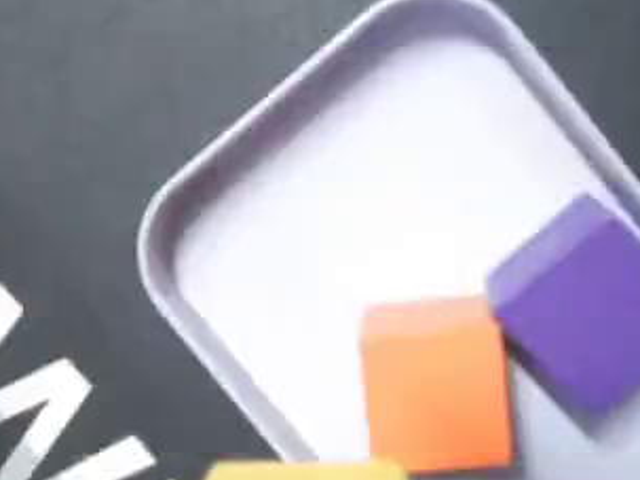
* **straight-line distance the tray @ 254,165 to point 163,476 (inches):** 3.0
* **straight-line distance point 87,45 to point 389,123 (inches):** 2.6
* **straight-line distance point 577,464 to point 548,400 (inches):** 0.6
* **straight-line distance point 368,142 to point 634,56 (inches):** 2.2
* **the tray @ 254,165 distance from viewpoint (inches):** 6.0
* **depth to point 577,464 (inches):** 6.1
